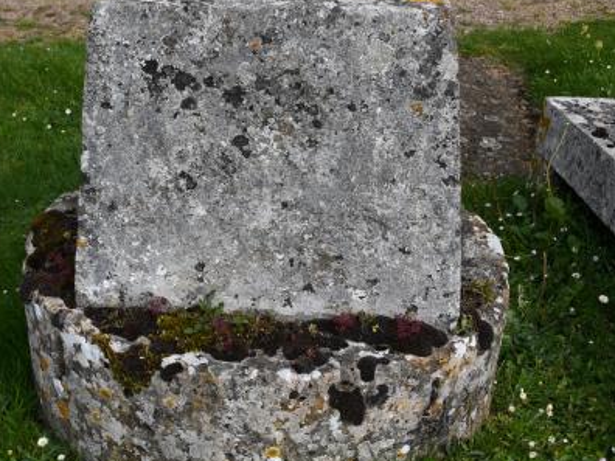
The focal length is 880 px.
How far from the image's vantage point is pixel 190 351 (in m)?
2.71

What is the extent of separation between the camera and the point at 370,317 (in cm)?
288

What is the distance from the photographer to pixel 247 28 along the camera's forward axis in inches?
101

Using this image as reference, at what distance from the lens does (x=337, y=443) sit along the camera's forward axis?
2.79 m

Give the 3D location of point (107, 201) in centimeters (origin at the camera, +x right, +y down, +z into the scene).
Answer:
(-62, -9, 274)

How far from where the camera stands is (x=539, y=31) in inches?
292

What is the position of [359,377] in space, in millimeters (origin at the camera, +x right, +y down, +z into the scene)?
(156, 446, 2709)

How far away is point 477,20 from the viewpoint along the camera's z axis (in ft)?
25.8

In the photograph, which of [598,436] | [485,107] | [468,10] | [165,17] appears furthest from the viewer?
[468,10]

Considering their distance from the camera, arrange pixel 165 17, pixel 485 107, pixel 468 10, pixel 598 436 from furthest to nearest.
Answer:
pixel 468 10 > pixel 485 107 > pixel 598 436 > pixel 165 17

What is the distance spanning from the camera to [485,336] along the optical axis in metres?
2.93

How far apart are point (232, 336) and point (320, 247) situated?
1.29 ft

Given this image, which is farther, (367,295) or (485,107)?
(485,107)

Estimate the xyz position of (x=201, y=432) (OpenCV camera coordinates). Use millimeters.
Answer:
(-330, 624, 2751)

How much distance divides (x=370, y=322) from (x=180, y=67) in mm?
1005

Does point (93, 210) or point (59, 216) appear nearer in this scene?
point (93, 210)

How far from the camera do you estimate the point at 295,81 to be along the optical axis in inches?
103

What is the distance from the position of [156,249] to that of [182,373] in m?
0.41

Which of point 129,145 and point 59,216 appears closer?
point 129,145

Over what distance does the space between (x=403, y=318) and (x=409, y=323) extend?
3 centimetres

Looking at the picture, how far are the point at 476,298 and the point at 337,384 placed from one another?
651 millimetres

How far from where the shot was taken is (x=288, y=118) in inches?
105

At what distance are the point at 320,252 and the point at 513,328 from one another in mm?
1173
